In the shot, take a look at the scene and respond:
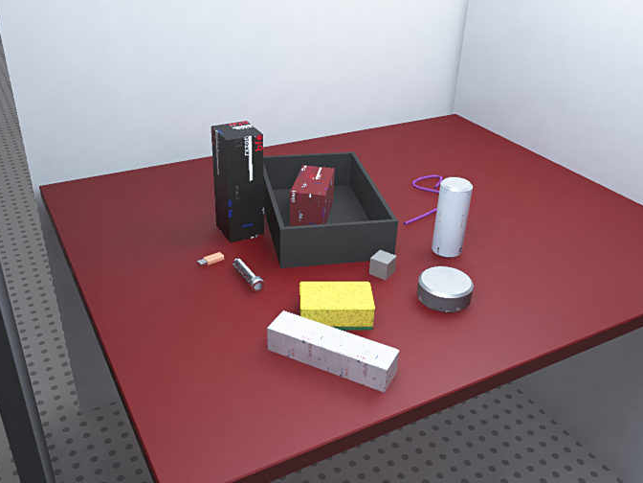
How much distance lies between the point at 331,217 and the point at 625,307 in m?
0.531

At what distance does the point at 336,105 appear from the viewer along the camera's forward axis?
5.332 feet

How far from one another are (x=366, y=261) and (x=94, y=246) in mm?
475

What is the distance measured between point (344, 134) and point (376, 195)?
48.8 centimetres

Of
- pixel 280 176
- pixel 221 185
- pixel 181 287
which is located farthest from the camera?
pixel 280 176

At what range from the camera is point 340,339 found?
0.870 meters

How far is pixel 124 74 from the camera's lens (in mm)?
1334

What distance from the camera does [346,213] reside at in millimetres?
1261

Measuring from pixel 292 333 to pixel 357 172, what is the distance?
0.506 meters

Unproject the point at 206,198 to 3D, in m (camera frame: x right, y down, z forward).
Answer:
(-0.231, -0.085, 1.299)

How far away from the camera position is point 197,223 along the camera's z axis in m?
1.210

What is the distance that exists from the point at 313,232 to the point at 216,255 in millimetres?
173

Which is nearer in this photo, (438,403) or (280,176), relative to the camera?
(438,403)

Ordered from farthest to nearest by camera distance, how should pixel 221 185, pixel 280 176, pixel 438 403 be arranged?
1. pixel 280 176
2. pixel 221 185
3. pixel 438 403

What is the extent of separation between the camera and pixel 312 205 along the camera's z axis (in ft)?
3.841

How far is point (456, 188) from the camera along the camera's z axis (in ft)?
3.510

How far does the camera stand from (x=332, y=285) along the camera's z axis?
98.0 cm

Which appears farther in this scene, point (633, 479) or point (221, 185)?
point (633, 479)

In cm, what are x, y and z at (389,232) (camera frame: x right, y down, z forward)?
(11.6, -1.5, 109.7)

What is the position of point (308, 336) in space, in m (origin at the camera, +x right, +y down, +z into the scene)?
(-0.017, 0.128, 0.873)

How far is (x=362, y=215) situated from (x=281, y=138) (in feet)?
1.407

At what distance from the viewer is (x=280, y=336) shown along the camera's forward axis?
34.80 inches
